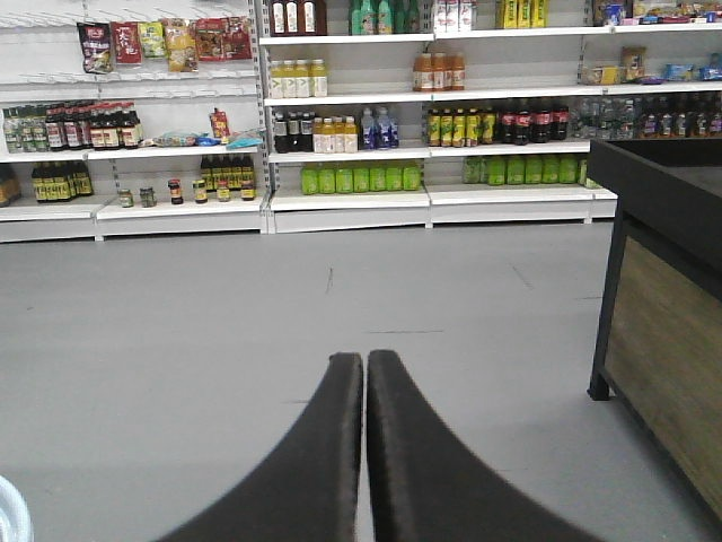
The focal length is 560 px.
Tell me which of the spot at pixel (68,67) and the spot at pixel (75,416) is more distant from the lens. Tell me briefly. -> That would be the spot at pixel (68,67).
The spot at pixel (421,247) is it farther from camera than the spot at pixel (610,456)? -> yes
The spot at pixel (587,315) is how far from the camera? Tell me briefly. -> Approximately 2.14 m.
